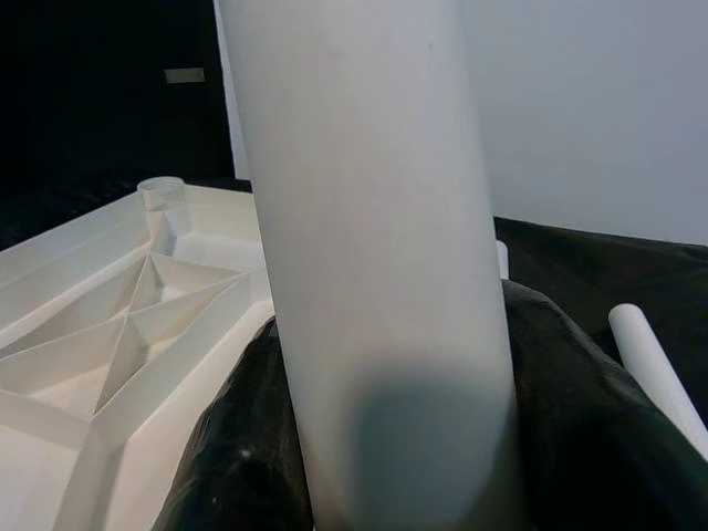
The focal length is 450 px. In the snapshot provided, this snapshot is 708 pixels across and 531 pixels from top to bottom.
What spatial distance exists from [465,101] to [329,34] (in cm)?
2.0

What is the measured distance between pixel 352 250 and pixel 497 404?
0.029 m

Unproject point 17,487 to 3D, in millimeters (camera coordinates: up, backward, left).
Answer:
(-111, -219, 164)

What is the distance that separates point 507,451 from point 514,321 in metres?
0.019

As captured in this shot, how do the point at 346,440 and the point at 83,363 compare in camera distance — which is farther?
the point at 83,363

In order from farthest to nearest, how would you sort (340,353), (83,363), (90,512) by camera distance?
1. (83,363)
2. (90,512)
3. (340,353)

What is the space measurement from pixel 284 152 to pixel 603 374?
0.050m

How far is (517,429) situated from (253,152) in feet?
0.176

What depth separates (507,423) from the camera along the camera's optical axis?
0.062 m

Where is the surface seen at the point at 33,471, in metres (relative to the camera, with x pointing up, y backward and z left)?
(-0.107, -0.226, 0.161)

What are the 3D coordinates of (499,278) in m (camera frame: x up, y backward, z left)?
(-0.003, -0.066, -0.021)

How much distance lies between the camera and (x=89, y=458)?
0.753ft

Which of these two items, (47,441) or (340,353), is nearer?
(340,353)

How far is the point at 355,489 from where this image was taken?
0.060 meters

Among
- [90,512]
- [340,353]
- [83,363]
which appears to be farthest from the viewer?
[83,363]

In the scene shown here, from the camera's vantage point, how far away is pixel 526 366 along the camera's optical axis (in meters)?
0.063

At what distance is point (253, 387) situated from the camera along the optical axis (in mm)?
61

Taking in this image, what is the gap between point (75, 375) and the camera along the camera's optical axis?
0.283 m

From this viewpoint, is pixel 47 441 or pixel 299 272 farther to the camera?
pixel 47 441

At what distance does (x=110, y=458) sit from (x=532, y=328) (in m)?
0.249

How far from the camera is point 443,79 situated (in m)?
0.058

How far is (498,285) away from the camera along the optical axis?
66 millimetres

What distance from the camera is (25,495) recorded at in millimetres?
215
